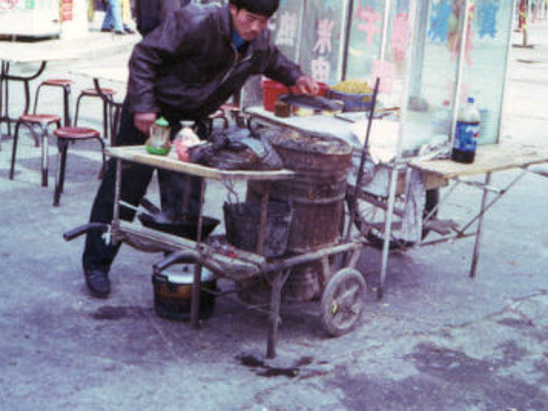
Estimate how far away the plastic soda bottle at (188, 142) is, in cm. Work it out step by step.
Edges: (193, 122), (177, 158)
Real size ≈ 19.3 cm
Apparent size = √((193 - 177)² + (158 - 122)²) = 39 px
Focal length ≈ 880 px
Depth = focal length · real size / apparent size = 880 · 19.3 / 39 = 435.5 cm
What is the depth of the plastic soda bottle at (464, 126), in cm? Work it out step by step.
Edges: (472, 97), (462, 163)
Real size ≈ 38.7 cm
Apparent size = √((472 - 462)² + (163 - 97)²) = 67 px
Depth = focal length · real size / apparent size = 880 · 38.7 / 67 = 508.3 cm
